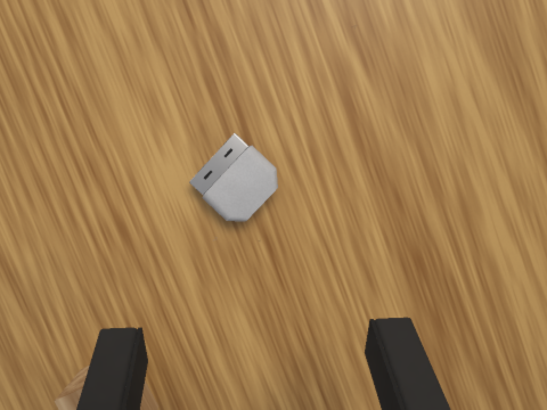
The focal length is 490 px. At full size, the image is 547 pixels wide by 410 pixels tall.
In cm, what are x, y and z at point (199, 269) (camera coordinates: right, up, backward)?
(-3.3, -2.9, -21.8)

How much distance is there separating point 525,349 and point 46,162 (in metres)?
0.229

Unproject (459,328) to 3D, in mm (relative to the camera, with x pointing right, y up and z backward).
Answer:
(83, -55, -222)

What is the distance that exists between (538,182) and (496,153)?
22 millimetres

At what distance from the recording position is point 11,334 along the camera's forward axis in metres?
0.221

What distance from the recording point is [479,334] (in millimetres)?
223

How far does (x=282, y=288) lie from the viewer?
0.720ft

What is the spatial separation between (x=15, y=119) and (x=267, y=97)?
0.112 meters

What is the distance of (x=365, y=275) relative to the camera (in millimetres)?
219

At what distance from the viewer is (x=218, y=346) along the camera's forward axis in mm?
222

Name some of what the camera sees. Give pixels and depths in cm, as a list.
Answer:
- plug (236, 180): 20.4 cm

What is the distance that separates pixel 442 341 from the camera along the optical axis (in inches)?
8.77

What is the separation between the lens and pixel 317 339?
0.729 feet

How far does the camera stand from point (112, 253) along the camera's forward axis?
21.7 centimetres

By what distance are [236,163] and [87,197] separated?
70 mm
